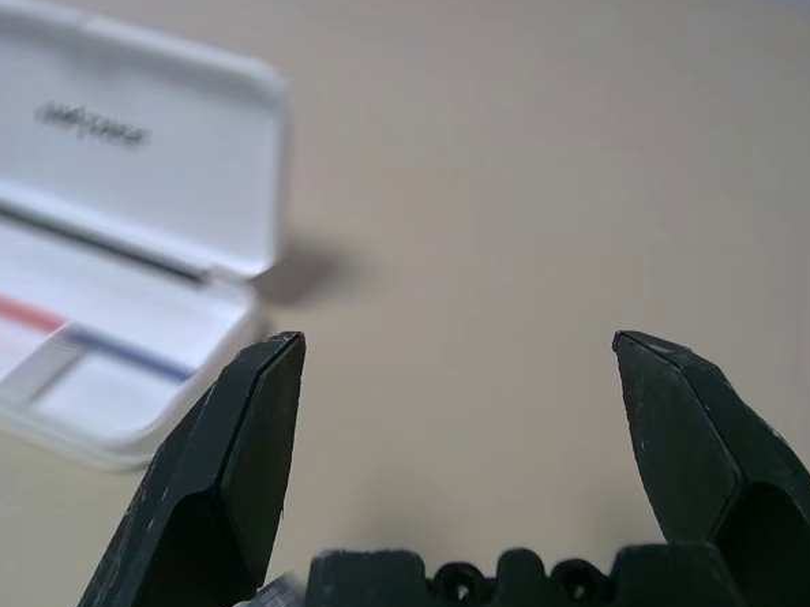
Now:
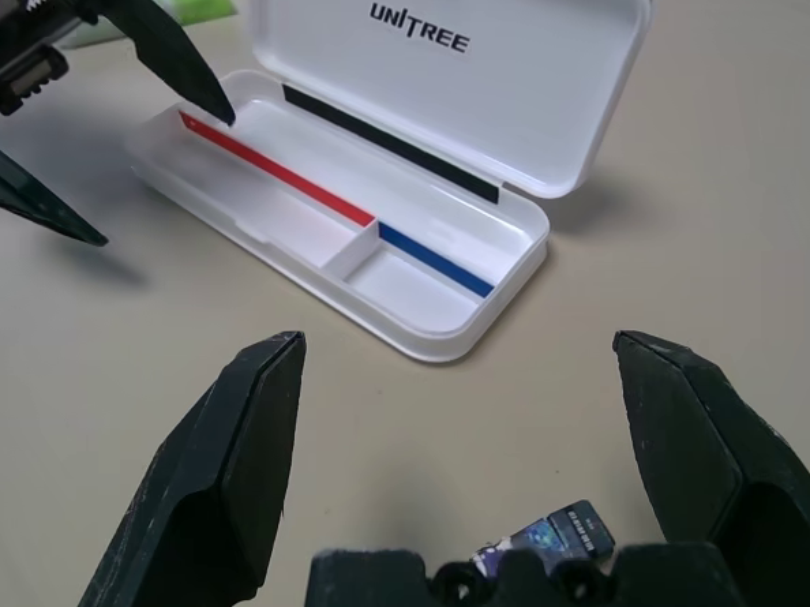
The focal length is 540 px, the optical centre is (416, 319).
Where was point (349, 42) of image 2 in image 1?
[22, 143]
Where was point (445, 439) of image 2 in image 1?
hidden
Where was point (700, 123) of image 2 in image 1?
[399, 186]
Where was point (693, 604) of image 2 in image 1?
on the gripper
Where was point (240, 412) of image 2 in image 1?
on the gripper
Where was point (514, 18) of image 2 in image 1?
[180, 112]
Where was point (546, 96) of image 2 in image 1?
[227, 180]
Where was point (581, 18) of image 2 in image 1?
[238, 109]
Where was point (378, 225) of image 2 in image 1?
[71, 329]
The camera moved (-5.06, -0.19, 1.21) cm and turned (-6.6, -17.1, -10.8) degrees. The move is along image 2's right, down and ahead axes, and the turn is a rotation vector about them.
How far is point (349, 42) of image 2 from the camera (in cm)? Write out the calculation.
Same point in image 1: (22, 143)
Lens distortion: small
Corrected for the turn = (22, 143) rotated by (6.6, 17.1, 10.8) degrees = (256, 51)
Disparity in x = 256 − 349 = -93 px
Pixels from centre = 256 − 416 = -160 px
Depth = (focal length × move right − pixels from centre × move ahead) ÷ disparity = (540 × (-5.06) − (-160) × 1.21) ÷ (-93) = (-2732.4 − (-193.6)) ÷ (-93) = -2538.8 ÷ (-93) = 27.3 cm
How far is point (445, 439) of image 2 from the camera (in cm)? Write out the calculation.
Same point in image 1: hidden, so can't triangulate
Estimated depth ≈ 17.9 cm
